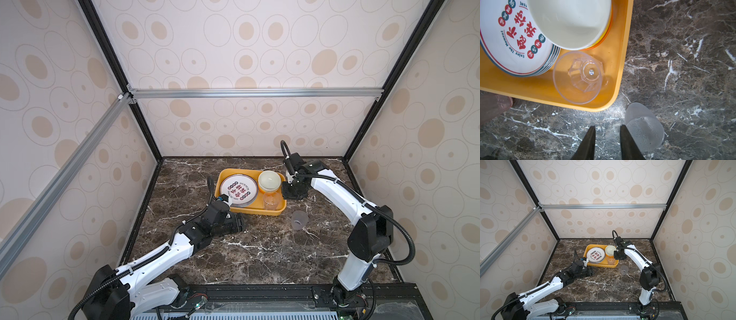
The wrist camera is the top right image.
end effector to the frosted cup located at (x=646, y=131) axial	0.05 metres
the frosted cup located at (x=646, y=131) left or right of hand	Right
